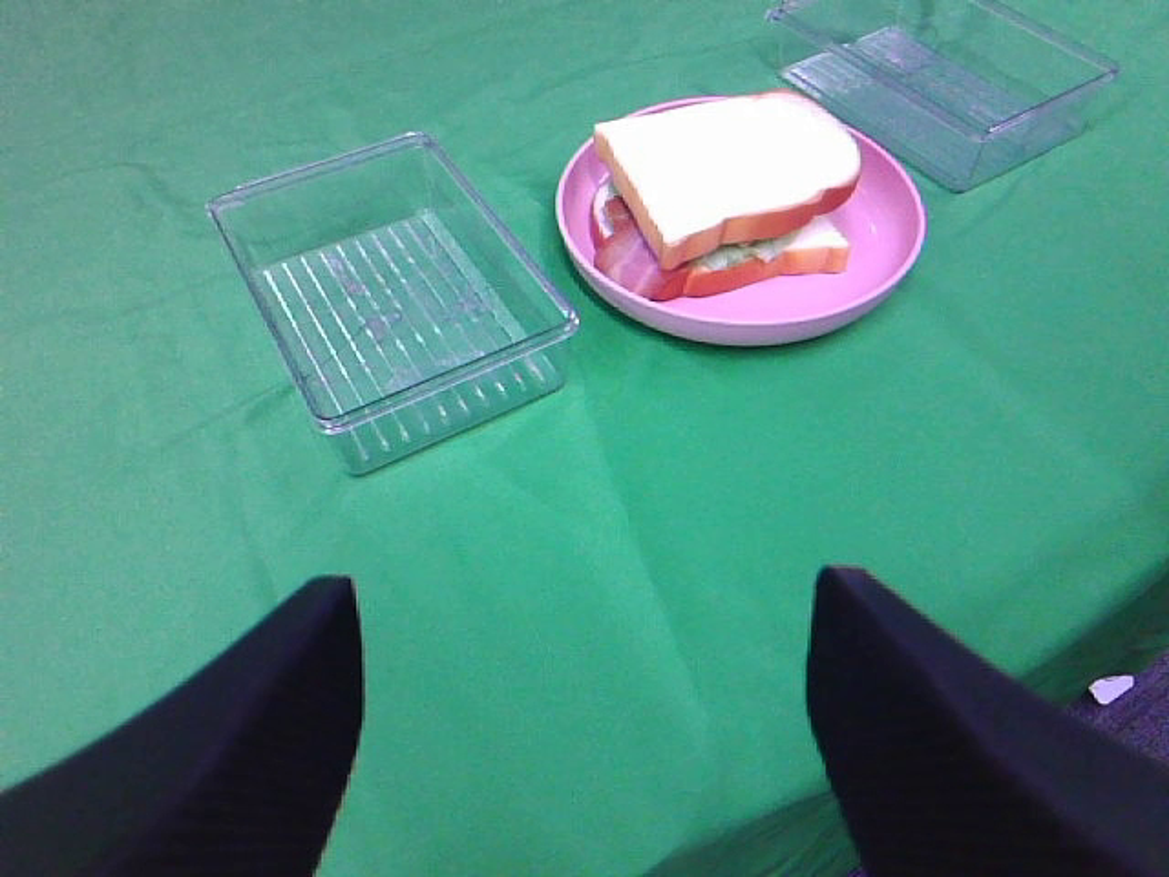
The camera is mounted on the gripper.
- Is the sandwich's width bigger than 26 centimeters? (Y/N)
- N
